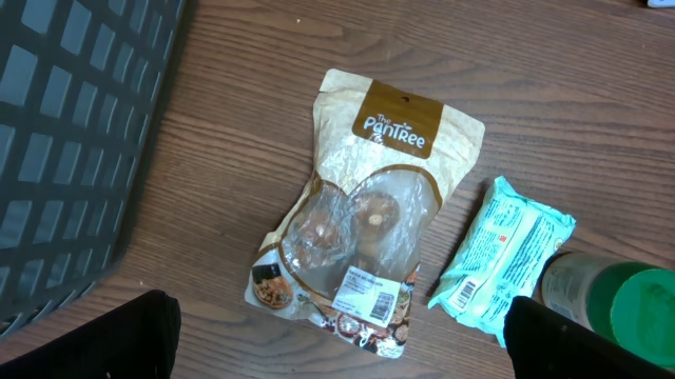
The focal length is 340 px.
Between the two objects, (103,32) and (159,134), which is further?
(159,134)

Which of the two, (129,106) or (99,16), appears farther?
(129,106)

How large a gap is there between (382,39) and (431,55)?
0.049 m

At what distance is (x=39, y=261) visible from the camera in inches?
7.73

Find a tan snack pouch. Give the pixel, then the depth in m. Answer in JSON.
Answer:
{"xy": [363, 200], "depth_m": 0.284}

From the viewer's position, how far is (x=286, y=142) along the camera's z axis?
1.047ft

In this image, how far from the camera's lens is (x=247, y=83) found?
0.323 m

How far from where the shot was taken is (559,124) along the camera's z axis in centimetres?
31.6

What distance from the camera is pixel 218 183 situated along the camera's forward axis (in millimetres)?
318

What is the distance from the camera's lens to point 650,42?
12.58 inches

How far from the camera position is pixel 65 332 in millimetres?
313

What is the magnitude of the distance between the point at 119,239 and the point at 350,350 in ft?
0.734

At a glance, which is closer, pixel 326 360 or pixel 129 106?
pixel 129 106

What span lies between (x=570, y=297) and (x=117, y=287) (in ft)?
1.273

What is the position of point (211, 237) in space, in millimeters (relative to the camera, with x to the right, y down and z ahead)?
(-118, 43, 316)

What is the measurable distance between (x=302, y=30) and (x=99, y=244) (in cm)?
25.2

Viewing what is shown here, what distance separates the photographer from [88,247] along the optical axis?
24.1 cm

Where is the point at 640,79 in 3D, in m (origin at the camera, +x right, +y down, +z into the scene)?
(0.283, -0.104, 0.318)
